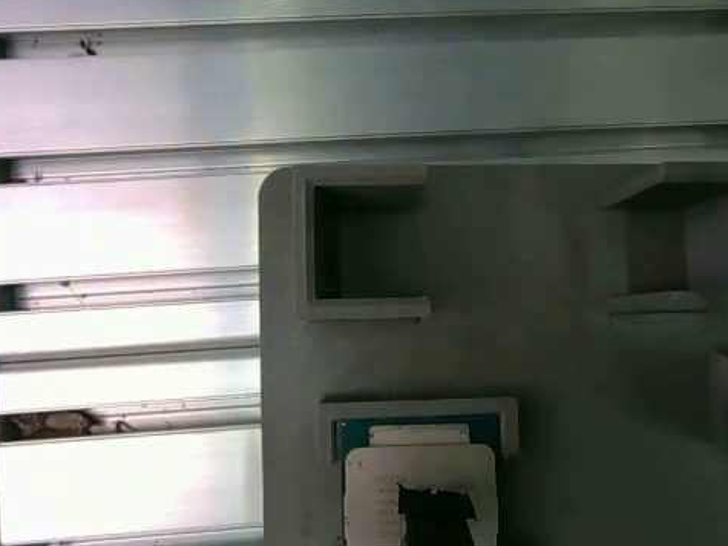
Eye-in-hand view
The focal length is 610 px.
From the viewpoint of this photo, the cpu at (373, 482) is 16.8 centimetres away.
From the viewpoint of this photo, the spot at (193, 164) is 19.7 centimetres away.
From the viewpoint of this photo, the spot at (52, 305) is 19.6 centimetres away.
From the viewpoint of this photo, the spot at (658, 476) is 18.4 centimetres away.
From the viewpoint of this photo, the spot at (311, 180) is 15.1 centimetres away.
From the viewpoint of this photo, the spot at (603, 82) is 19.8 centimetres away.
